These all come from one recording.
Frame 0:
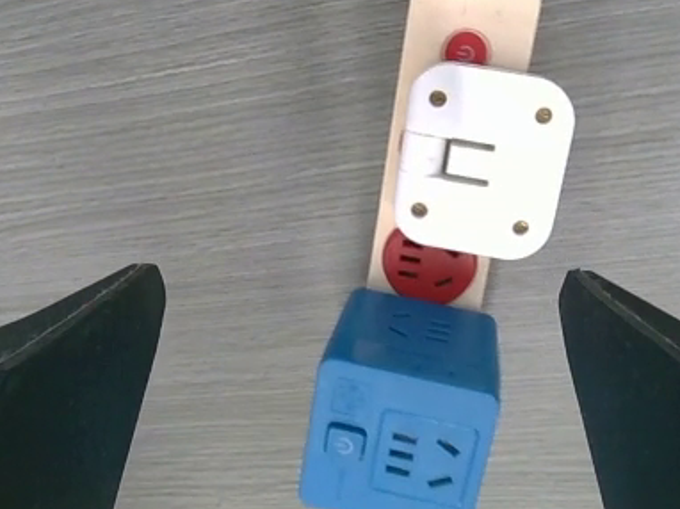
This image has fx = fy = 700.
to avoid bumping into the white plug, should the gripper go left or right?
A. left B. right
A
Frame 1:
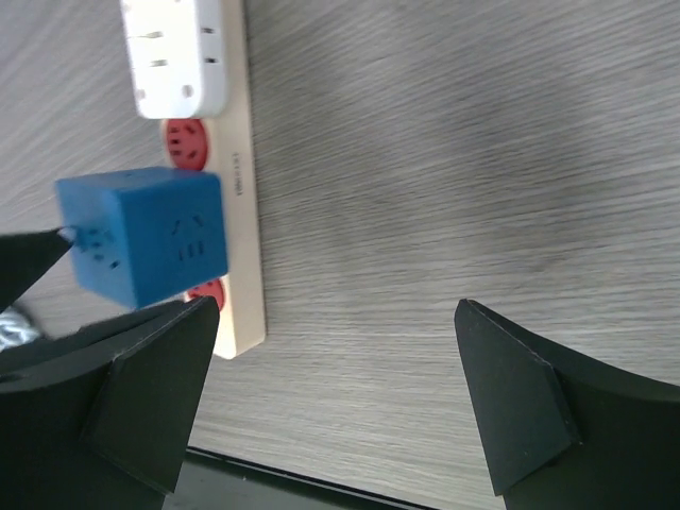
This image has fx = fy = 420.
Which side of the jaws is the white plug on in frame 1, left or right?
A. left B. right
A
